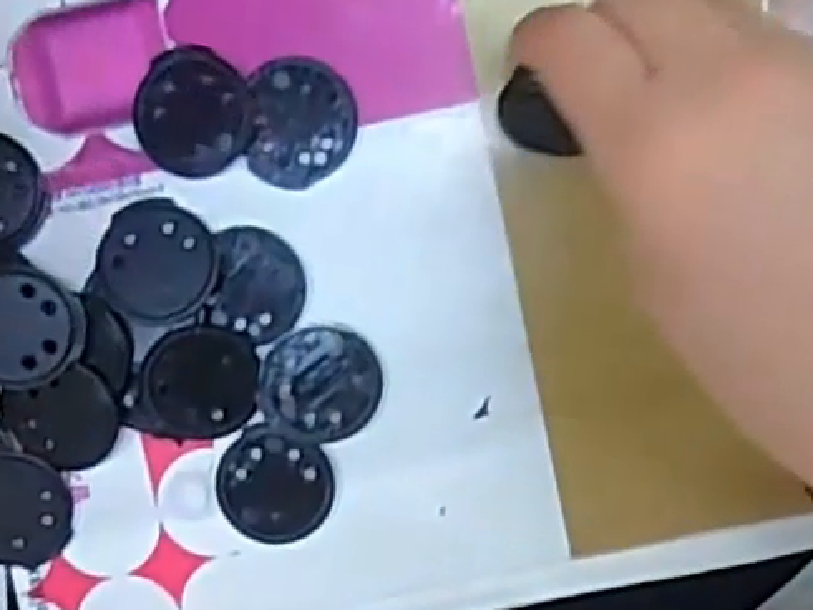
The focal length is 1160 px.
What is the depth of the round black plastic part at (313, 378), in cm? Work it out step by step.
Opposite edges: (259, 385), (384, 385)
Physical span ≈ 3.1 cm
Apparent span = 384 - 259 = 125 px
Distance = focal length · physical span / apparent span = 1160 · 3.1 / 125 = 28.8 cm
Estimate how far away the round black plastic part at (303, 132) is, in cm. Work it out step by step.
Opposite edges: (301, 57), (301, 191)
Physical span ≈ 3.2 cm
Apparent span = 191 - 57 = 134 px
Distance = focal length · physical span / apparent span = 1160 · 3.2 / 134 = 27.7 cm
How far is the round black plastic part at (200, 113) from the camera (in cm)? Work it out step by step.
Opposite edges: (192, 46), (192, 180)
Physical span ≈ 3.3 cm
Apparent span = 180 - 46 = 134 px
Distance = focal length · physical span / apparent span = 1160 · 3.3 / 134 = 28.6 cm
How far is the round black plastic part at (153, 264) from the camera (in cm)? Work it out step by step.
Opposite edges: (155, 198), (155, 329)
Physical span ≈ 3.2 cm
Apparent span = 329 - 198 = 131 px
Distance = focal length · physical span / apparent span = 1160 · 3.2 / 131 = 28.3 cm
